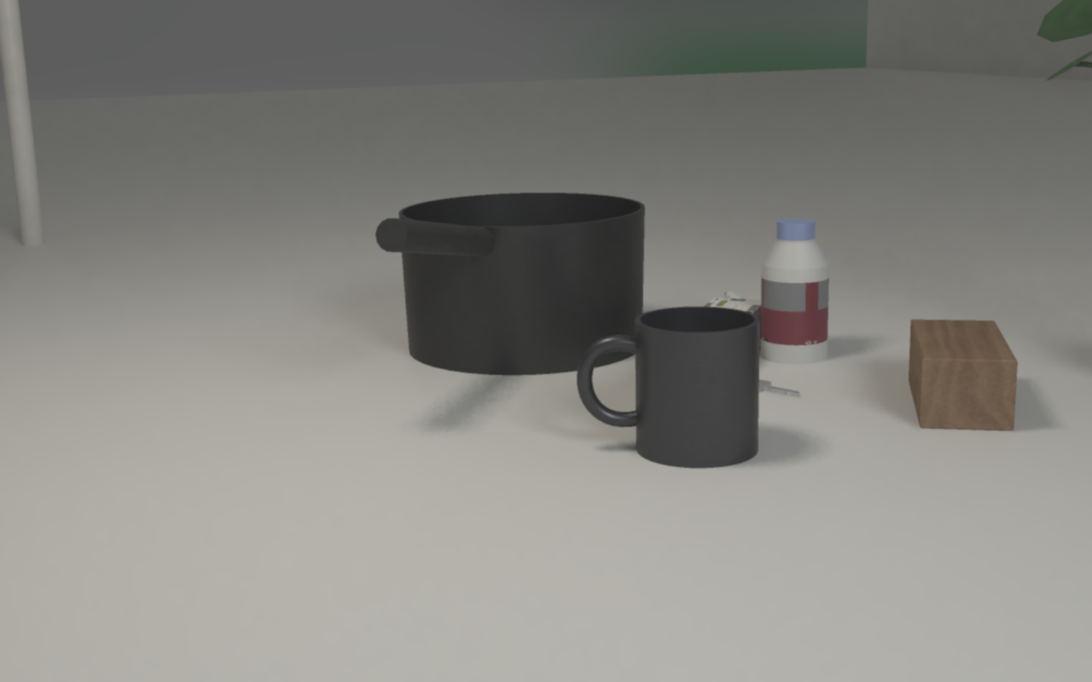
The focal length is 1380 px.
**Question:** The block seen at [961, 375] vs the spot at [1042, 355]: is the first one farther from the camera?
**Answer:** no

**Question:** The bottle seen at [794, 296] vs the mug seen at [687, 385]: is the first one farther from the camera?
**Answer:** yes

**Question:** The pot seen at [518, 279] vs the spot at [357, 621]: is the first one farther from the camera?
**Answer:** yes

